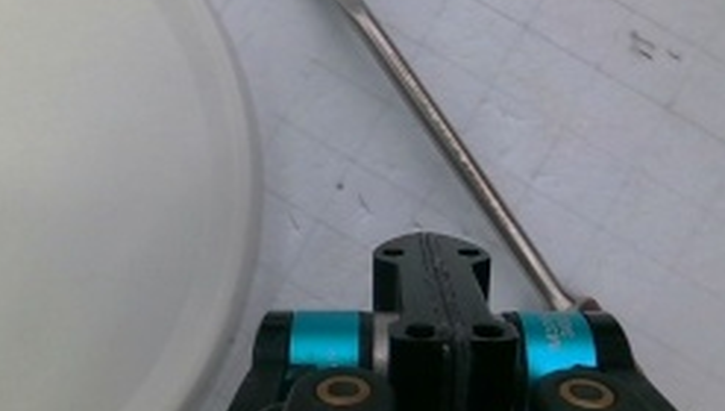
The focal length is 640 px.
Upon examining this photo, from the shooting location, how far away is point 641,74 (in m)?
0.183

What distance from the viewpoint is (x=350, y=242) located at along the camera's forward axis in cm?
18.4

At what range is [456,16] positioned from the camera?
0.614 feet

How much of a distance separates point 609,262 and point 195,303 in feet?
0.383

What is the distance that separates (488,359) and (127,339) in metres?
0.133

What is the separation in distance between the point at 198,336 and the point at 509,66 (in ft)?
0.380

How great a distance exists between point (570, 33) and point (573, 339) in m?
0.134

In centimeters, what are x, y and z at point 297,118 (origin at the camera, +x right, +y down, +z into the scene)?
(-1.9, -2.5, 18.8)

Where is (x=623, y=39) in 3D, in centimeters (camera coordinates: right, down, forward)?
(7.4, -4.7, 18.4)

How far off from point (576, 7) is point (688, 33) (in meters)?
0.032

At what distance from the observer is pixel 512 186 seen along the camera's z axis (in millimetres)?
183

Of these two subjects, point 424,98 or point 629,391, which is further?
point 424,98

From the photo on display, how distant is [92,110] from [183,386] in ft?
0.266

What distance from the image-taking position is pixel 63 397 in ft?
0.571

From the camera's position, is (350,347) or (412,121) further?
(412,121)

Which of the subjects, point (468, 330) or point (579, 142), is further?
point (579, 142)

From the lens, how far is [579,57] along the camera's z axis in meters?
0.185

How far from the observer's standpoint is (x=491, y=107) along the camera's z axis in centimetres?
18.5

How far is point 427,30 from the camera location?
18.8 centimetres

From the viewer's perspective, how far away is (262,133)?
0.188 metres

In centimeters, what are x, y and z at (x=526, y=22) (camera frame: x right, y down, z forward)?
(4.7, -5.2, 18.6)
